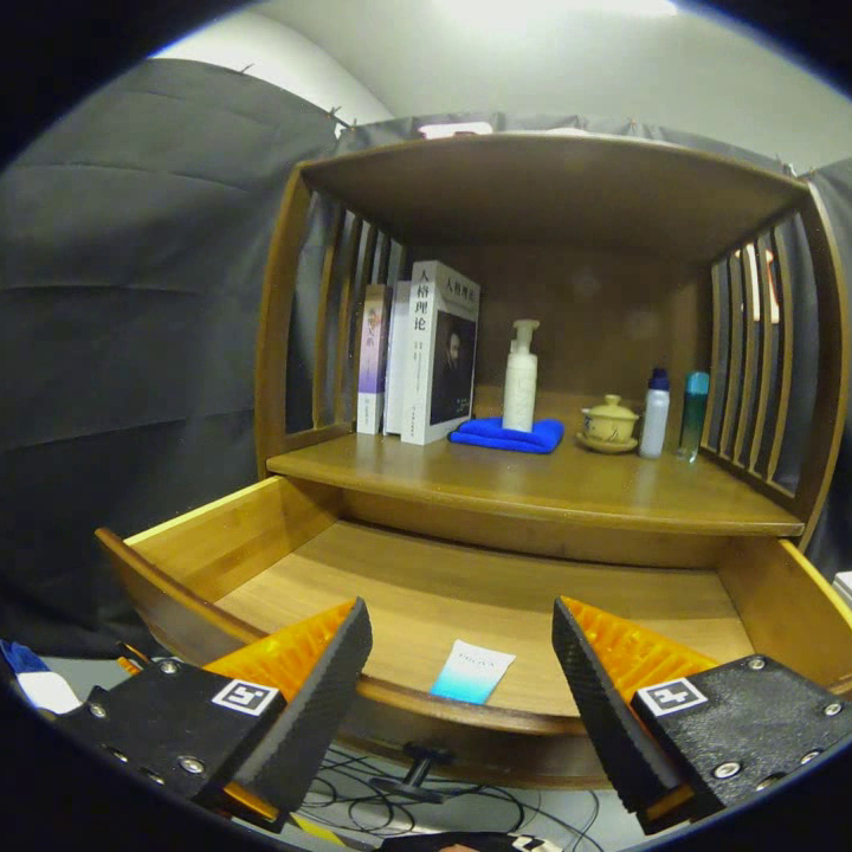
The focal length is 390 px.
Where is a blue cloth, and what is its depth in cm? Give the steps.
Pixel: (479, 433)
Opposite edges: (453, 432), (561, 437)
Span in pixels = √((561 − 453)² + (437 − 432)²) = 108 px
Real span ≈ 14.4 cm
Depth = focal length × real span ÷ span in pixels = 390 × 14.4 ÷ 108 = 52.0 cm
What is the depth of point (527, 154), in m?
0.273
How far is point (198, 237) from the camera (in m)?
0.677
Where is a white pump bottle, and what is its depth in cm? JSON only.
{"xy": [522, 362], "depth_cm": 52.9}
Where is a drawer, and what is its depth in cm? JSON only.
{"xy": [269, 554], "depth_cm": 34.4}
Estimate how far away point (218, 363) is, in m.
0.822
